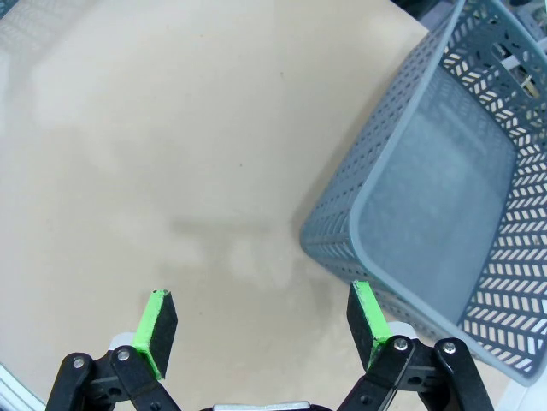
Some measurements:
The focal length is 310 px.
> Estimate how far from the lens the point at (x=308, y=343) is. Measure in cm.
25 cm or so.
> The point at (x=531, y=109) and the point at (x=57, y=150): which is further from the camera?
The point at (x=531, y=109) is the farther one.
> Next: the point at (x=161, y=395) or the point at (x=263, y=78), which is closer to the camera?
The point at (x=161, y=395) is nearer the lens.
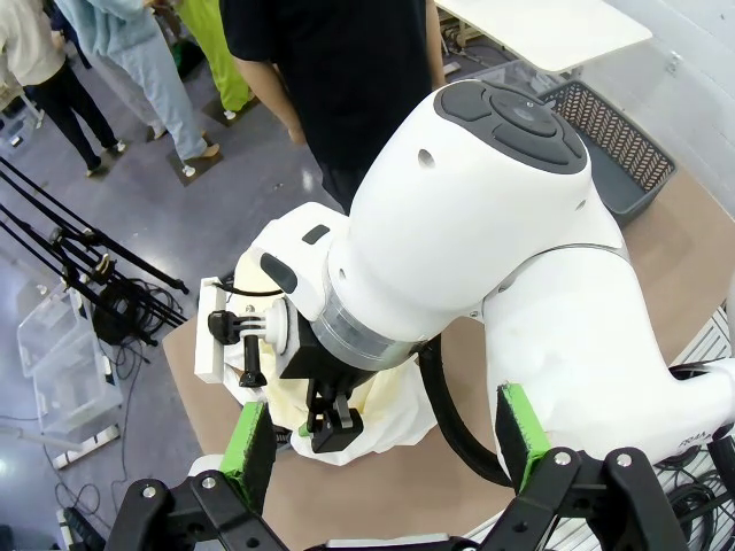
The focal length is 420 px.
> Estimate how far from the lens the point at (x=525, y=230) is. Measure in cm.
16 cm or so.
> The point at (x=10, y=301) and the point at (x=168, y=316): which is further from the camera?
The point at (x=10, y=301) is the farther one.
> Next: the point at (x=686, y=119) or the point at (x=292, y=246), which is closer to the camera?
The point at (x=292, y=246) is nearer the lens.
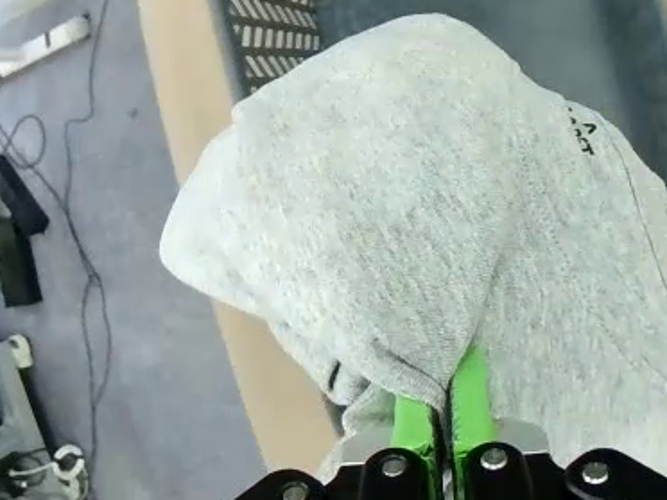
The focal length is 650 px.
> Estimate how far from the lens the point at (x=99, y=452) is. Measure in cm.
194 cm or so.
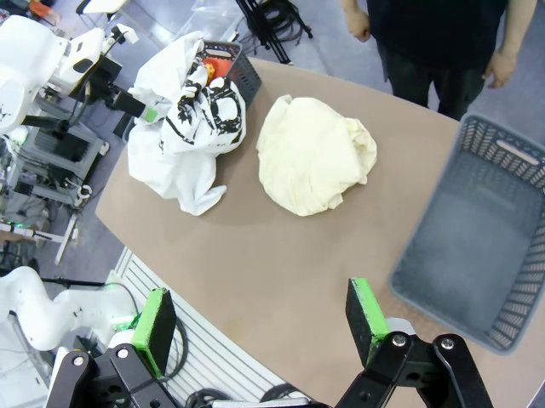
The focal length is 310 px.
> Estimate how far from the lens the point at (x=379, y=88) is. Measure in cm.
150 cm or so.
